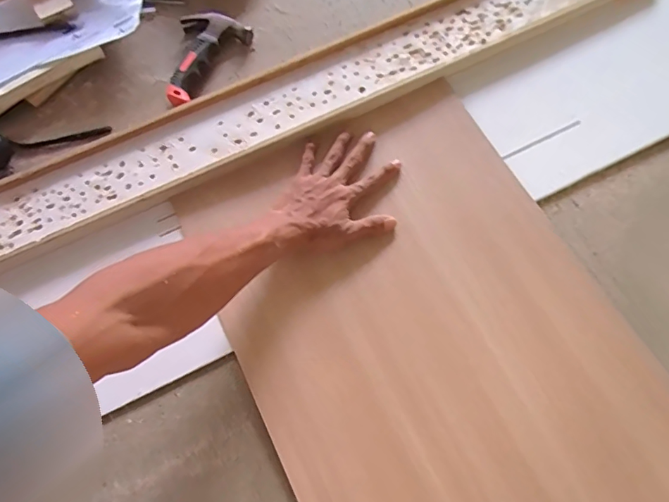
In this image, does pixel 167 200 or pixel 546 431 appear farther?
pixel 167 200

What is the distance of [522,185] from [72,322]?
53.4cm

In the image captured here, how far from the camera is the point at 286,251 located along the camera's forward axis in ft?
1.752

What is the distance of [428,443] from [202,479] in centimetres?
24.8

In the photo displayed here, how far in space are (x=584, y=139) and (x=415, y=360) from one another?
380 millimetres

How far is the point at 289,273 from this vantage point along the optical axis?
0.539 meters

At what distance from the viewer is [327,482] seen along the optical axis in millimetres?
495

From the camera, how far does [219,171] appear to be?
0.603m

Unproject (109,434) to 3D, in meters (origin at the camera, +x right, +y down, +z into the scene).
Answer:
(-0.254, 0.207, 0.513)

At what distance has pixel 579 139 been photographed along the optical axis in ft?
2.051

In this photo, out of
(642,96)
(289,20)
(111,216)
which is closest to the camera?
(111,216)

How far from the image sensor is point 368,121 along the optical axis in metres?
0.625

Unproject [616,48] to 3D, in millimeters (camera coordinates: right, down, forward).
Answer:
(395, -284, 651)

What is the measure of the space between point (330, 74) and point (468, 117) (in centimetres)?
20.2

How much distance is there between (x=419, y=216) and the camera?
0.591 meters

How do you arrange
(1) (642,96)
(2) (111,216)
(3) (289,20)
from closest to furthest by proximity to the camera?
(2) (111,216) < (1) (642,96) < (3) (289,20)

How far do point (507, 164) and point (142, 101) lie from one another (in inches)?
20.84

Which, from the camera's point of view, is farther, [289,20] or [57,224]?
[289,20]

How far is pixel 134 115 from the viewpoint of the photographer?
665mm

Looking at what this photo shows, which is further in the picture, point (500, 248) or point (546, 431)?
point (500, 248)

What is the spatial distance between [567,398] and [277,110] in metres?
0.504

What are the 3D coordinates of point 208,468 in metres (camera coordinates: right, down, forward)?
(-0.137, 0.236, 0.496)

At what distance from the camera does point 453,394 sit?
0.519m
